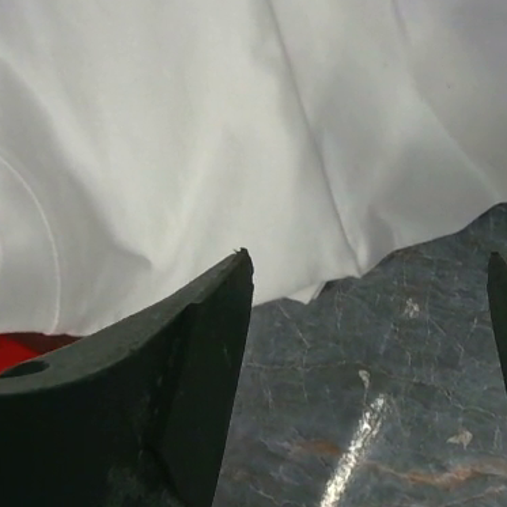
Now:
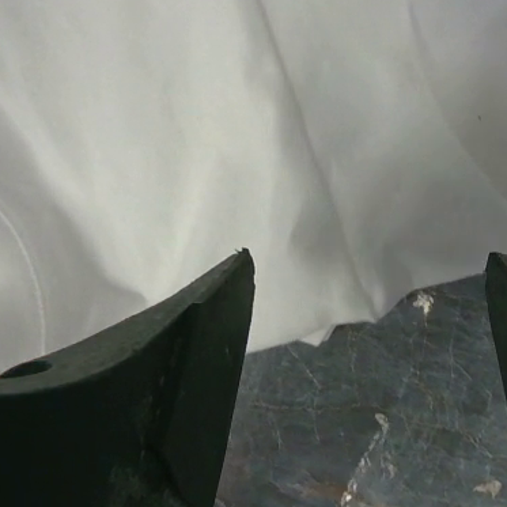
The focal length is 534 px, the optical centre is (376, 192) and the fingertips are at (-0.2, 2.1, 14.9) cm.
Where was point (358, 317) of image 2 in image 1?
[345, 272]
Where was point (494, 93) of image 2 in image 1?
[464, 73]
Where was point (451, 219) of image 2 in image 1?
[428, 184]
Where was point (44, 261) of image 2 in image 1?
[61, 225]
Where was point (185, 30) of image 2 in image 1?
[199, 13]
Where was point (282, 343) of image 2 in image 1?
[274, 299]
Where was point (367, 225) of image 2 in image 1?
[354, 188]
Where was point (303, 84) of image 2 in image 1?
[300, 61]
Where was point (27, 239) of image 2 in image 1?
[46, 204]
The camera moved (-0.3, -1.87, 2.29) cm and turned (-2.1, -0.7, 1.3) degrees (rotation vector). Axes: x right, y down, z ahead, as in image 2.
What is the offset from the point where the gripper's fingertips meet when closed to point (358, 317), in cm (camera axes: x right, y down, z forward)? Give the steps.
Same point in image 1: (345, 272)
Lens distortion: small
With the camera's turn undone = (345, 272) rotated by (2.1, 0.7, -1.3) degrees = (353, 253)
Parallax in y = 253 - 317 = -64 px
Pixels from centre = 253 - 192 = 61 px
Depth = (focal length * move down - pixels from centre * move ahead) / parallax = (534 * (-1.87) - 61 * 2.29) / (-64) = (-998.58 - 139.69) / (-64) = -1138.27 / (-64) = 17.8 cm
Right of the camera = (x - centre x) * depth / focal length = (358 - 376) * 17.8 / 534 = -0.6 cm
Down from the camera = (y - centre y) * depth / focal length = (317 - 192) * 17.8 / 534 = 4.2 cm
From the fingertips = (right, down, depth) - fingertips = (-0.6, 4.2, 17.8) - (-0.2, 2.1, 14.9) = (-0.4, 2.1, 2.9) cm
Is that point where the fingertips would close? no
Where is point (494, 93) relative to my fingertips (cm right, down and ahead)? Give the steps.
Same point in image 1: (464, 73)
Lens distortion: small
With the camera's turn undone = (464, 73) rotated by (2.1, 0.7, -1.3) degrees = (469, 50)
Parallax in y = 50 - 93 = -43 px
Pixels from centre = 50 - 192 = -142 px
Depth = (focal length * move down - pixels from centre * move ahead) / parallax = (534 * (-1.87) - (-142) * 2.29) / (-43) = (-998.58 - (-325.18)) / (-43) = -673.4 / (-43) = 15.7 cm
Right of the camera = (x - centre x) * depth / focal length = (494 - 376) * 15.7 / 534 = 3.5 cm
Down from the camera = (y - centre y) * depth / focal length = (93 - 192) * 15.7 / 534 = -2.9 cm
From the fingertips = (right, down, depth) - fingertips = (3.5, -2.9, 15.7) - (-0.2, 2.1, 14.9) = (3.7, -5.0, 0.8) cm
Is that point where the fingertips would close? no
